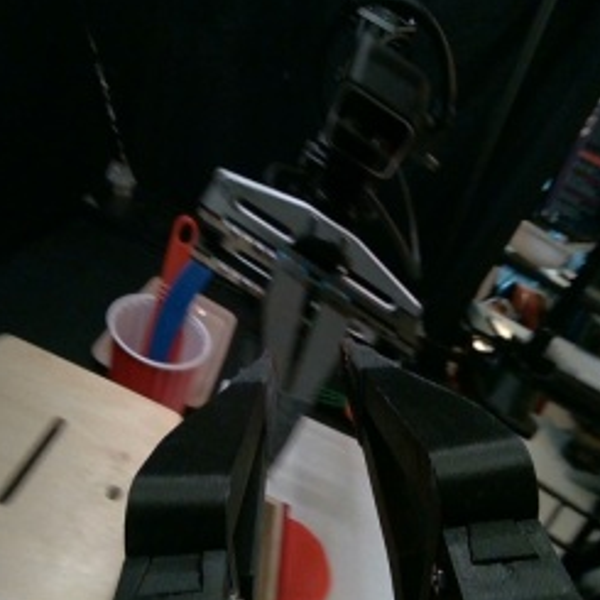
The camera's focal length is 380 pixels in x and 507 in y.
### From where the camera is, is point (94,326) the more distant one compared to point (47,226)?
Nope.

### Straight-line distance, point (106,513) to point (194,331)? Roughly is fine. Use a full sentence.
A string stretched from point (106,513) to point (194,331) would measure 22 cm.

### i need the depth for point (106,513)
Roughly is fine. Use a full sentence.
Measured from the camera, point (106,513) is 24 cm away.

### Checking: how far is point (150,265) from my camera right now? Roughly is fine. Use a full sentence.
The picture puts point (150,265) at a depth of 68 cm.

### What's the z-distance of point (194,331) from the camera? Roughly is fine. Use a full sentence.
From the viewpoint of this photo, point (194,331) is 44 cm away.

